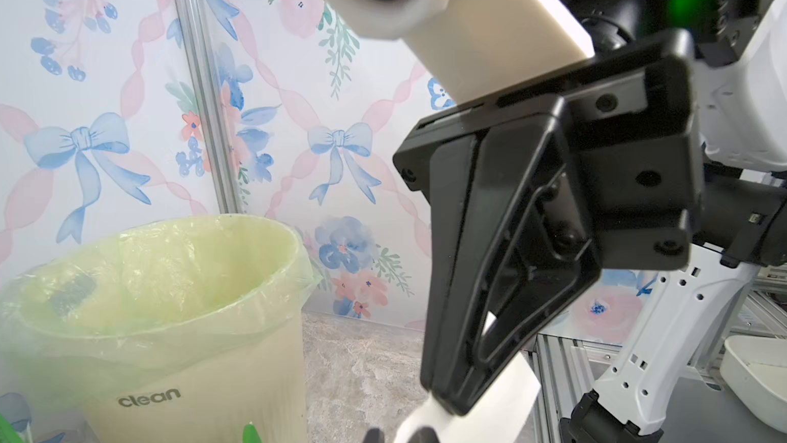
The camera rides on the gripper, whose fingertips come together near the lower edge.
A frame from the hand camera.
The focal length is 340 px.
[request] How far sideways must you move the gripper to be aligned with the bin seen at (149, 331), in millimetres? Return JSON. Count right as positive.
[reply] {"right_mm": -203}
